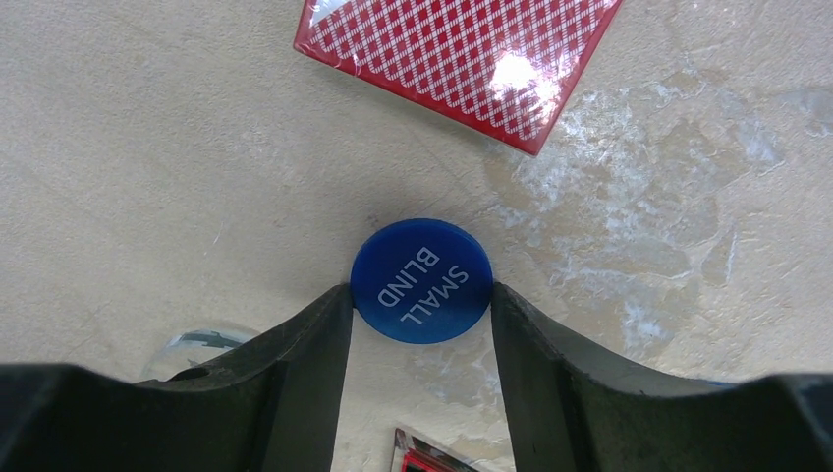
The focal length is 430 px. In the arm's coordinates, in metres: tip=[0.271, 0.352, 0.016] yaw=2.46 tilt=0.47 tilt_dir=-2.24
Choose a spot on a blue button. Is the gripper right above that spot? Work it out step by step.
Blue button: at (420, 275)
Where the gripper would land: (419, 317)
Offset right in the image: about 0.001 m
Offset up in the image: about 0.020 m
Image right, in the arm's axes = (cos(yaw), sin(yaw)) = (cos(2.46), sin(2.46)) = (-0.777, 0.630)
Image up, in the arm's axes = (-sin(yaw), cos(yaw)) = (-0.630, -0.777)
Move = offset right * image right + offset up * image up = 0.001 * (-0.777, 0.630) + 0.020 * (-0.630, -0.777) = (-0.013, -0.015) m
Goal = tip + move = (0.271, 0.352) + (-0.013, -0.015) = (0.258, 0.337) m
Distance to move = sqrt((-0.013)^2 + (-0.015)^2) = 0.01985 m
Lined up (within 0.02 m)? 0.01985 < 0.02, so yes
